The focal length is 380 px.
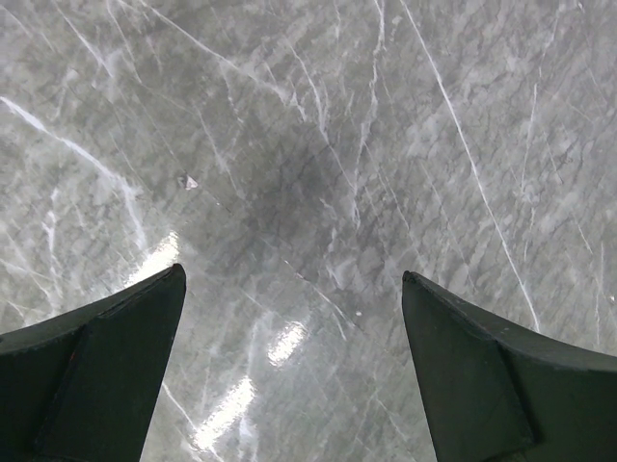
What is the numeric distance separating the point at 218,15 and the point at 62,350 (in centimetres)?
26.0

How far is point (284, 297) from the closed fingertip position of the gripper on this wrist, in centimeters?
13.7

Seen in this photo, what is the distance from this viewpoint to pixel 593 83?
0.331 metres

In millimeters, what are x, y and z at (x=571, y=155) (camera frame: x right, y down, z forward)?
(233, -69, 329)

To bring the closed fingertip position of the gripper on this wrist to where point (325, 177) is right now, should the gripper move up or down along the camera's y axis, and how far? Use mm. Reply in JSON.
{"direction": "up", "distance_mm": 60}

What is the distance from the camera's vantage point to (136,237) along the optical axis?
259mm

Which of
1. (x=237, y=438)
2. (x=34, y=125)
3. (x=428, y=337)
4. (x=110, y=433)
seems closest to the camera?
(x=110, y=433)

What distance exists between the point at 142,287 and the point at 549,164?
342 mm

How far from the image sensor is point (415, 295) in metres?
0.132

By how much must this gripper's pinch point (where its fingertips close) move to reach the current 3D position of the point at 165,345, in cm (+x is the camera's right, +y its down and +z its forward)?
(-4.3, 2.1, -1.8)

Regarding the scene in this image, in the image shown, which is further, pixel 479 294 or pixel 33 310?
pixel 479 294

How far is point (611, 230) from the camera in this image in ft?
1.118

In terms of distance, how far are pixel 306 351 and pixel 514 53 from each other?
30.0cm

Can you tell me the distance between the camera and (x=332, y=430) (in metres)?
0.293

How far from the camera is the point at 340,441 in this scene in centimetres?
29.5

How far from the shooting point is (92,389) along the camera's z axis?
0.285 feet

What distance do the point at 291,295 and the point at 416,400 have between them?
0.455 ft

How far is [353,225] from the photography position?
0.954 ft

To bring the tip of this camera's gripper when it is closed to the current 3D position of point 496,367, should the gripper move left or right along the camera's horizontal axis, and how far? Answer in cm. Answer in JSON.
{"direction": "right", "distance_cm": 4.4}

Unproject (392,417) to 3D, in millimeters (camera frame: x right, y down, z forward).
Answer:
(69, 149, 304)

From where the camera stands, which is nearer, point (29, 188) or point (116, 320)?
point (116, 320)

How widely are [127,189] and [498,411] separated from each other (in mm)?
252

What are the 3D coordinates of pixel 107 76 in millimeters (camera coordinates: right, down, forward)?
(-135, -106, 252)

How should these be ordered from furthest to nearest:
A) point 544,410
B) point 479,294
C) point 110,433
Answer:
point 479,294 > point 110,433 > point 544,410

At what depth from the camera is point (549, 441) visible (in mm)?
62

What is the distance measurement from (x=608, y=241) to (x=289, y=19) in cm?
33.8

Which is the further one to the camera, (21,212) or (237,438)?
(237,438)
